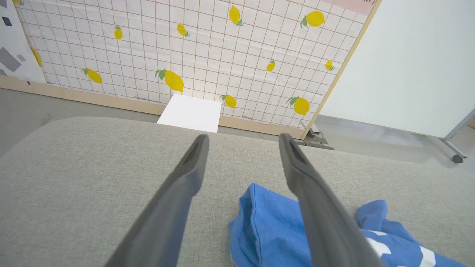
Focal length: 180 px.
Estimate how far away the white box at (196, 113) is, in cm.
72.3
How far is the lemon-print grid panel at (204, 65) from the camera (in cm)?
74.4
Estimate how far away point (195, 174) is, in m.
0.085
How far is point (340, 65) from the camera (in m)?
0.734
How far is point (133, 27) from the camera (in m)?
0.634
